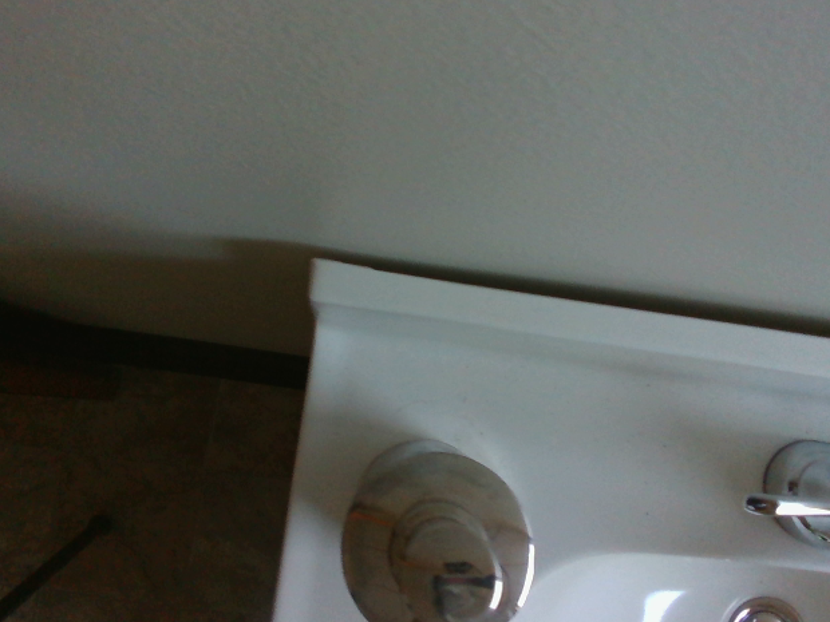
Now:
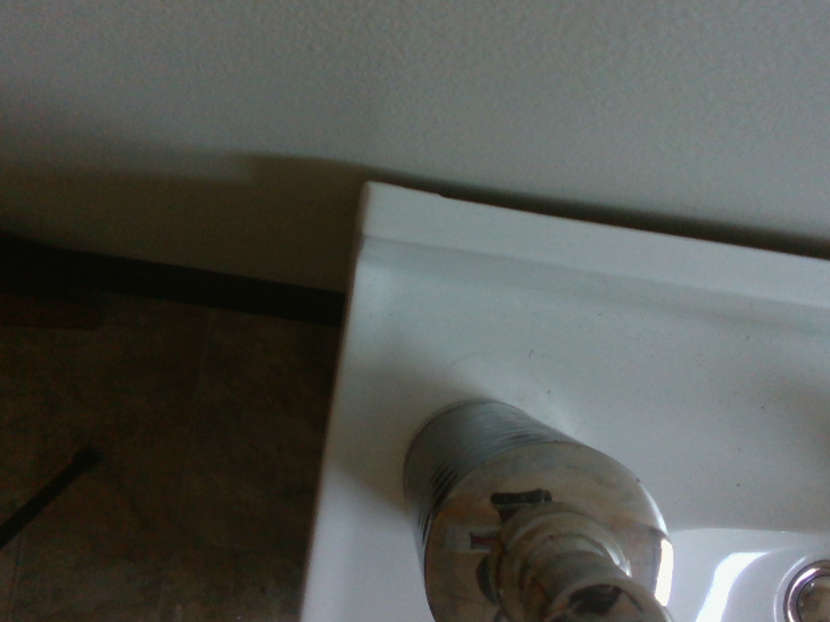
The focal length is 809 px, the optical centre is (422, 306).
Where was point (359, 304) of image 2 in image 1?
[320, 360]
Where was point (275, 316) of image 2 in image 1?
[280, 385]
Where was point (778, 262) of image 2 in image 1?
[649, 320]
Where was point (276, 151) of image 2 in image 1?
[249, 236]
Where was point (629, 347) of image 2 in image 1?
[548, 394]
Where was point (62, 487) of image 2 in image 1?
[76, 551]
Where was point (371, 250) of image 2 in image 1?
[325, 315]
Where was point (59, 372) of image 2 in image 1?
[77, 441]
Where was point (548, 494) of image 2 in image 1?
[431, 490]
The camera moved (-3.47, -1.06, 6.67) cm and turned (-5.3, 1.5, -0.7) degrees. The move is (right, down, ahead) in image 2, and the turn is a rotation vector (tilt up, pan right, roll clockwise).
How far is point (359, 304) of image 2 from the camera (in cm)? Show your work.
Match in image 1: (320, 360)
Lens distortion: small
With the camera's turn undone = (320, 360) rotated by (5.3, -1.5, 0.7) degrees = (298, 284)
Disparity in x = 298 - 359 = -61 px
Pixels from centre = 298 - 422 = -124 px
Depth = (focal length * move right - pixels from centre * move ahead) / disparity = (809 * (-3.47) - (-124) * 6.67) / (-61) = (-2807.23 - (-827.08)) / (-61) = -1980.15 / (-61) = 32.5 cm
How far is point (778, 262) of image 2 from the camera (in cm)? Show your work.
Match in image 1: (649, 320)
Lens distortion: small
With the camera's turn undone = (649, 320) rotated by (5.3, -1.5, 0.7) degrees = (627, 248)
Disparity in x = 627 - 778 = -151 px
Pixels from centre = 627 - 422 = 205 px
Depth = (focal length * move right - pixels from centre * move ahead) / disparity = (809 * (-3.47) - 205 * 6.67) / (-151) = (-2807.23 - 1367.35) / (-151) = -4174.58 / (-151) = 27.6 cm
